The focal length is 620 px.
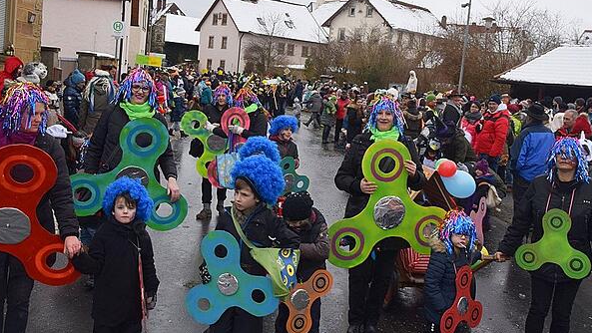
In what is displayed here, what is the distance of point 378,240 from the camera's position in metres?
4.94

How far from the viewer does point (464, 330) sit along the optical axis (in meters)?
5.75

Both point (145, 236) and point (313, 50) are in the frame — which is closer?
point (145, 236)

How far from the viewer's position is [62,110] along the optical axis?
43.6 ft

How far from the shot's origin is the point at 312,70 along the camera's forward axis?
1872 inches

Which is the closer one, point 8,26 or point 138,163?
point 138,163

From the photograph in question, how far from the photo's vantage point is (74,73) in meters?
11.9

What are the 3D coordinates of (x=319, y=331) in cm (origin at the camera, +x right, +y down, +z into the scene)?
(21, 144, 544)

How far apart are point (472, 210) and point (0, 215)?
5.31 meters

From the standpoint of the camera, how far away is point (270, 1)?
72692 mm

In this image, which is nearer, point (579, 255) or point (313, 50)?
point (579, 255)

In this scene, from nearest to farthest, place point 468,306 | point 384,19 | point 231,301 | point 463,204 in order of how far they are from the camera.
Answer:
point 231,301, point 468,306, point 463,204, point 384,19

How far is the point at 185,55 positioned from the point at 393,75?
1761 inches

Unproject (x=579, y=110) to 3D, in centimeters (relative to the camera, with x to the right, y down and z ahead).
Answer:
(631, -126, 1373)

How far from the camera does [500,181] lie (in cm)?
875

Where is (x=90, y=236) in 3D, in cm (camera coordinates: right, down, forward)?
(-201, 69, 612)

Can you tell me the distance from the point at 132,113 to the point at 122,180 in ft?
6.11

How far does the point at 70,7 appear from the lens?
23.9m

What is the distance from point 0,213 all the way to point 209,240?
1318 mm

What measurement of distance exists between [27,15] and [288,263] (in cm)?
1142

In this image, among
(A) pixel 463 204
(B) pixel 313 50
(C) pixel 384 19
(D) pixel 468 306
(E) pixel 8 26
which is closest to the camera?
(D) pixel 468 306

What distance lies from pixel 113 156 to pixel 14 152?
5.37ft

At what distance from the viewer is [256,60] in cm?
6452
